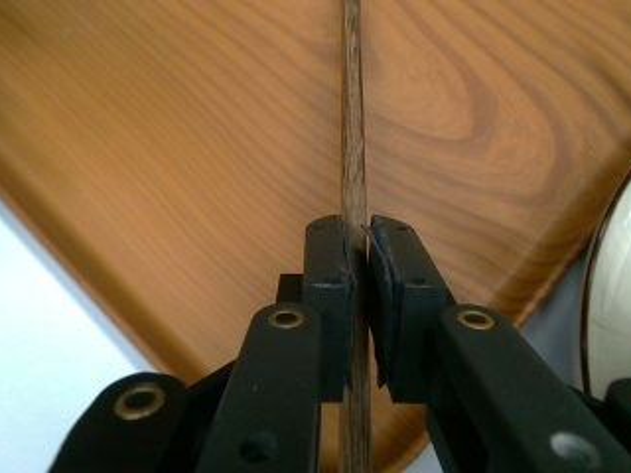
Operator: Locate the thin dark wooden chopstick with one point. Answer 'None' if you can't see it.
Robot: (353, 127)
